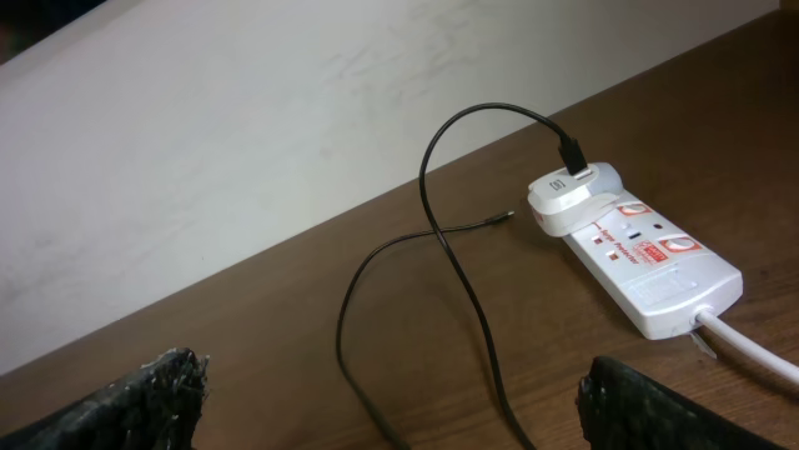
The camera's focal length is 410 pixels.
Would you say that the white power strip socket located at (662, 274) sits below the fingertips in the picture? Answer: No.
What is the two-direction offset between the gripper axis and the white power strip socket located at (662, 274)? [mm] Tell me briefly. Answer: The gripper should go 171 mm right and 66 mm down.
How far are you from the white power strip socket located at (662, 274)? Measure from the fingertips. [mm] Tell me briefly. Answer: 239 mm away.
